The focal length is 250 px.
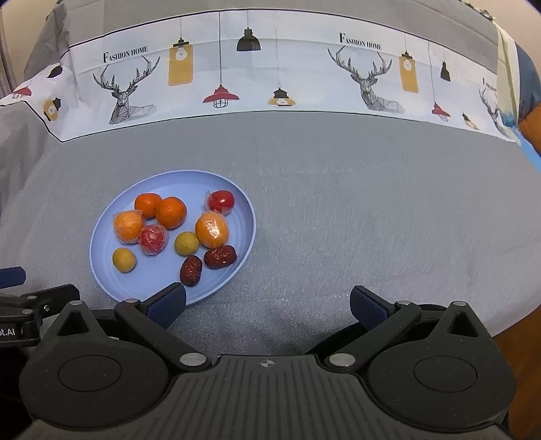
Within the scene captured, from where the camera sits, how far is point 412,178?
366 millimetres

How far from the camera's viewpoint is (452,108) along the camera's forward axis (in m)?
0.58

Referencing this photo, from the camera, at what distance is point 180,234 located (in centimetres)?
26.1

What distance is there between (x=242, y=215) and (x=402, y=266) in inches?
7.70

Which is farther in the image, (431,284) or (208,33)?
(208,33)

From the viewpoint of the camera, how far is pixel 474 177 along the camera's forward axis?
1.280 feet

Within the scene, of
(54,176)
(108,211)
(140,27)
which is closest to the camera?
(108,211)

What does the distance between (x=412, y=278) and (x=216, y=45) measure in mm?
613

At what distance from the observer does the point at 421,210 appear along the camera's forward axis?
320 millimetres

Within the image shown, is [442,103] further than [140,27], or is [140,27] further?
[442,103]

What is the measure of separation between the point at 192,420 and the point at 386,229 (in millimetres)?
309

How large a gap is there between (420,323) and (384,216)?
0.26 m

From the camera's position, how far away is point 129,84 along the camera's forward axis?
19.30 inches

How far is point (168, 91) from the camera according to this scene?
0.50m

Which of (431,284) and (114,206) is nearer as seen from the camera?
(431,284)

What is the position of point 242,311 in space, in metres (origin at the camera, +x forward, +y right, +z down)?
(0.228, -0.025, 0.080)

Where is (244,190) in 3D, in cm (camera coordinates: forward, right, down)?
(33.7, -3.2, -4.9)

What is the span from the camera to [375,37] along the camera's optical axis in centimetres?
49.7

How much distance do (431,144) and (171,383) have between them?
597 millimetres

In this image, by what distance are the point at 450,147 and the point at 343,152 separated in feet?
1.01

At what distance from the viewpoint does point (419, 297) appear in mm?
235

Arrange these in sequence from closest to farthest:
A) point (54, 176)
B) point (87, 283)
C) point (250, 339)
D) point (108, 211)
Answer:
point (250, 339) < point (87, 283) < point (108, 211) < point (54, 176)

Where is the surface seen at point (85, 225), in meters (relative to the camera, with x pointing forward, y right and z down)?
(0.287, -0.258, -0.002)
